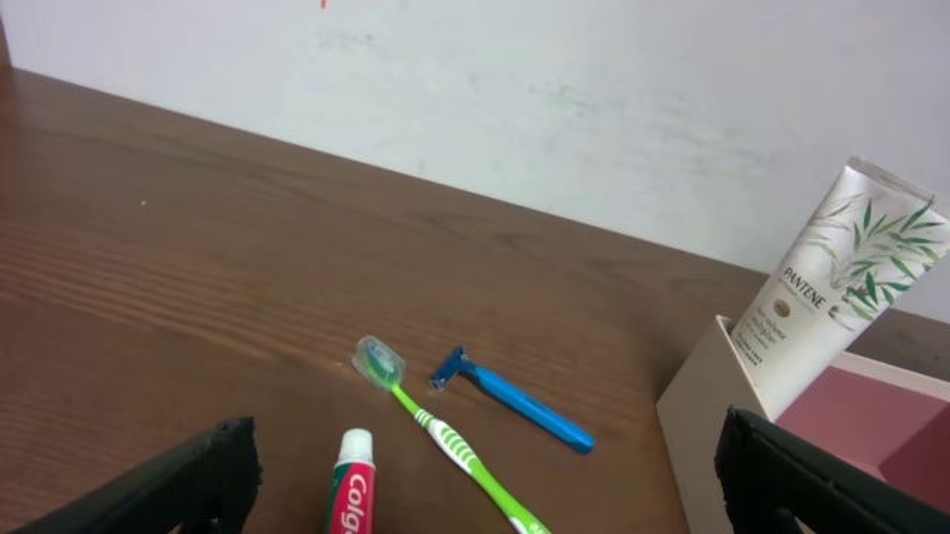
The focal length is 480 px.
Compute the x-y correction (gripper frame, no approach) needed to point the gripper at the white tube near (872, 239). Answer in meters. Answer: 0.199 m to the right and 0.021 m down
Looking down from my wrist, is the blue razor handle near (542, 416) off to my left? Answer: no
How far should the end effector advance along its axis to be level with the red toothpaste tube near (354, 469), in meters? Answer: roughly 0.100 m
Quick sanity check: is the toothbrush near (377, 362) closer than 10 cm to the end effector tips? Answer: no
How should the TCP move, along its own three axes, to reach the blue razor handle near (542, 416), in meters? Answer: 0.042 m to the right, 0.155 m down and 0.172 m forward
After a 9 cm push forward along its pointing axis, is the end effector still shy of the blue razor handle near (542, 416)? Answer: yes
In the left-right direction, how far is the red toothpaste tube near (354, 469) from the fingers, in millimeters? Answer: 62 mm to the left
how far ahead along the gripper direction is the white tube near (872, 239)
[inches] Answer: roughly 6.0 in
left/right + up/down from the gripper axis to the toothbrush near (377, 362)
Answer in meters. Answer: 0.066 m to the left and 0.121 m down
